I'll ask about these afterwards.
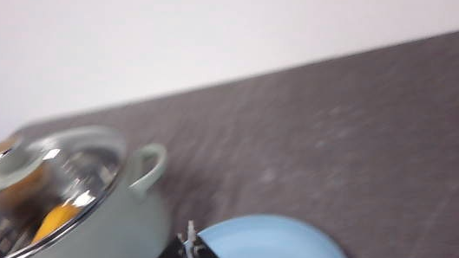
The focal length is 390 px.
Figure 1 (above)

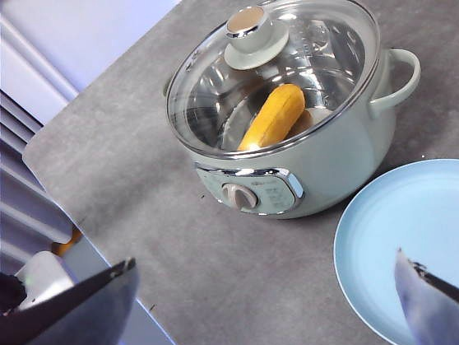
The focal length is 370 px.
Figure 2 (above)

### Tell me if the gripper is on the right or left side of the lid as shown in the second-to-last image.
right

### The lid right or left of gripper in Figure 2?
right

